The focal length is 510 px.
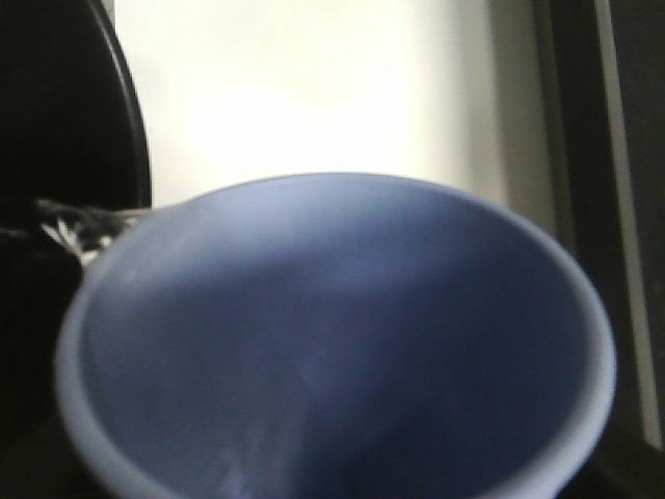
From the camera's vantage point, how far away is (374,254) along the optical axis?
133 millimetres

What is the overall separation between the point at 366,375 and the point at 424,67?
26.0 centimetres

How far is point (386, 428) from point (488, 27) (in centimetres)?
28.5

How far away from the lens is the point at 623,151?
26.2 centimetres

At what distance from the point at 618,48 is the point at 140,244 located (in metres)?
0.260

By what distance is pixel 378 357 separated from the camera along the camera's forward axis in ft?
0.441

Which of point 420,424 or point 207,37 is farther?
point 207,37

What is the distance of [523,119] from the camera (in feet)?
1.065

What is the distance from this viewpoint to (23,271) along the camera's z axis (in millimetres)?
135

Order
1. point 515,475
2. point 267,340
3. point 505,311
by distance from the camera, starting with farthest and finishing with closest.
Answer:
point 267,340 > point 505,311 > point 515,475

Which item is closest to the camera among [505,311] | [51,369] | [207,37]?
[51,369]

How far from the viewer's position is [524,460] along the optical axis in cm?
8.7

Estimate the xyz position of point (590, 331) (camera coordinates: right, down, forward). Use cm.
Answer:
(4.1, 1.5, 8.2)

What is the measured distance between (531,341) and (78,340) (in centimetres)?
8.0

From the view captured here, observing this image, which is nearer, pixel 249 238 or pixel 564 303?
pixel 564 303

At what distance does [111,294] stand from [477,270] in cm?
7.8

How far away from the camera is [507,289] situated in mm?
110

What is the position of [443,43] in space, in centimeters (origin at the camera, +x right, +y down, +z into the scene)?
(7.0, -12.9, 33.8)

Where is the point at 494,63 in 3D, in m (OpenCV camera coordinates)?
(0.101, -0.112, 0.330)

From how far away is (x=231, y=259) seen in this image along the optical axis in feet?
0.410

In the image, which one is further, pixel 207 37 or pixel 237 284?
pixel 207 37

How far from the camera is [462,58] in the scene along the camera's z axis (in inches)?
13.18

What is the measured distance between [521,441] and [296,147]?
0.298 m
